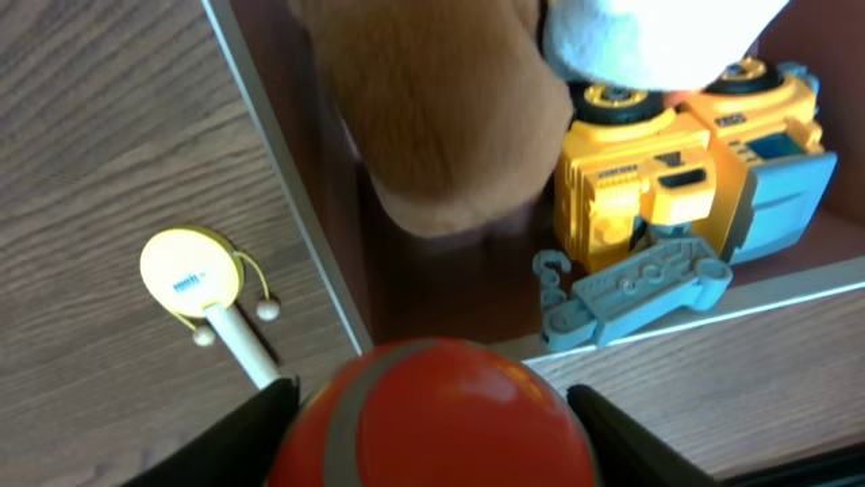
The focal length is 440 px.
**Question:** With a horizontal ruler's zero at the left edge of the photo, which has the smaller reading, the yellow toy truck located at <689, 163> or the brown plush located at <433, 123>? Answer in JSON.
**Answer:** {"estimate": "the brown plush"}

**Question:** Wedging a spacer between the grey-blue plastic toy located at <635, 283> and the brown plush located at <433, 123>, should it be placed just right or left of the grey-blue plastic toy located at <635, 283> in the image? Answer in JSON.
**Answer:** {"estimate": "left"}

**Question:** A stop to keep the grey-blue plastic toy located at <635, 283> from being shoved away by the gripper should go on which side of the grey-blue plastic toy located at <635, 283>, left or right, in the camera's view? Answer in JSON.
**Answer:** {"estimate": "right"}

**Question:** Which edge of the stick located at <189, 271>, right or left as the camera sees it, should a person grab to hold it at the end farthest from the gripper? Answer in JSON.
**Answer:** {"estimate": "left"}

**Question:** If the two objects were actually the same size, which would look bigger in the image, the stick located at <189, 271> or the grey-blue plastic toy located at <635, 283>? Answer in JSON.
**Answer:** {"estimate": "the grey-blue plastic toy"}

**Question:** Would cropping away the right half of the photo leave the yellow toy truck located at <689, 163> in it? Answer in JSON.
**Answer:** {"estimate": "no"}

